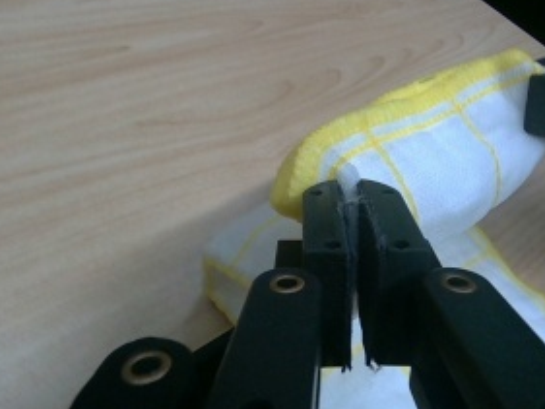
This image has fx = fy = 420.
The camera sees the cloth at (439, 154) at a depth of 0.12 meters.
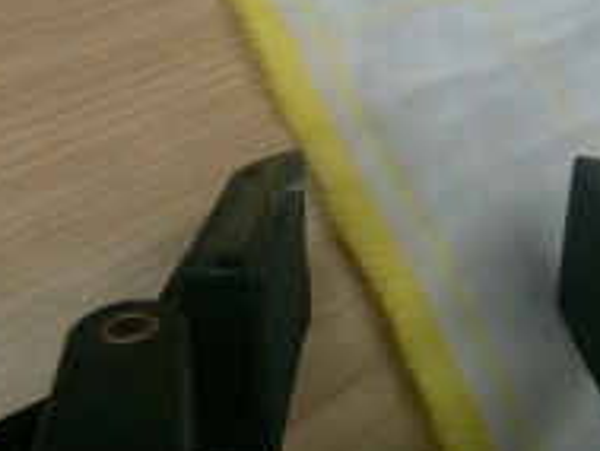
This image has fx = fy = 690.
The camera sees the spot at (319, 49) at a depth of 0.13 meters.
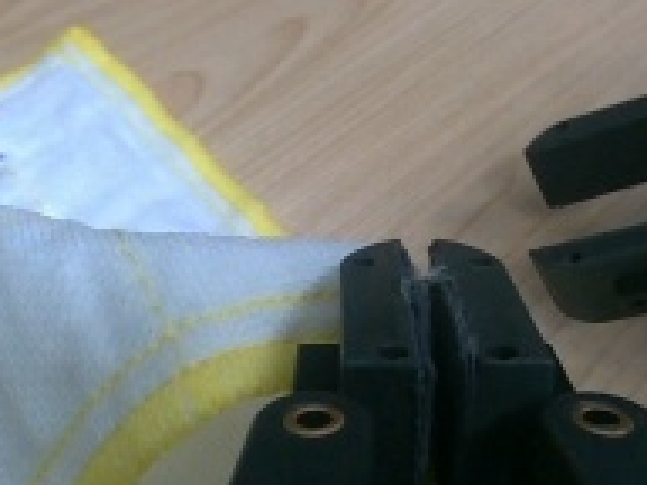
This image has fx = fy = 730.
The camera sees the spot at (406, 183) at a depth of 0.22 meters.
